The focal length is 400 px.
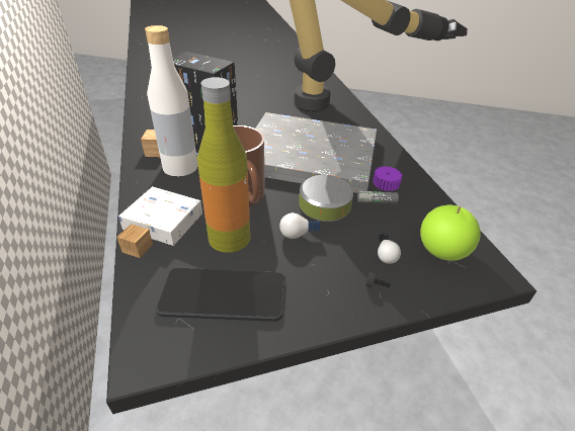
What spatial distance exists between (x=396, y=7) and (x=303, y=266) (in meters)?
0.702

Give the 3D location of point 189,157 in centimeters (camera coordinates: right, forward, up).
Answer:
(-16.4, 68.4, 9.9)

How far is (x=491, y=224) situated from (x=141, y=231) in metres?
1.770

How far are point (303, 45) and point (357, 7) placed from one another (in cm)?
15.9

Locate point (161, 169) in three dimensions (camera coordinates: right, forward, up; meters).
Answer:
(-0.219, 0.710, 0.081)

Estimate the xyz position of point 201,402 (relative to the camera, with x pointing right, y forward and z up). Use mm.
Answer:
(-254, 1212, -559)

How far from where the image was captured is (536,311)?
1.482 meters

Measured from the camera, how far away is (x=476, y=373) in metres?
1.287

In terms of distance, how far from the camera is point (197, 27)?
4.416 ft

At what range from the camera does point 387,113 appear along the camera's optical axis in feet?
8.956

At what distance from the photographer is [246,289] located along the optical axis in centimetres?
50.1

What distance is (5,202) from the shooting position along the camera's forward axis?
34.42 inches

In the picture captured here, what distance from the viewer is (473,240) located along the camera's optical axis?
0.514 metres

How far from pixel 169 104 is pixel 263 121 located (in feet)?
0.755

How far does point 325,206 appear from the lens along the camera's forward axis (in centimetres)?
59.3

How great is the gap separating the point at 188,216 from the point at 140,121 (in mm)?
357

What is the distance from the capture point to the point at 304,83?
0.886m

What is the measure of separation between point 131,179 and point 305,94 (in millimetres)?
421
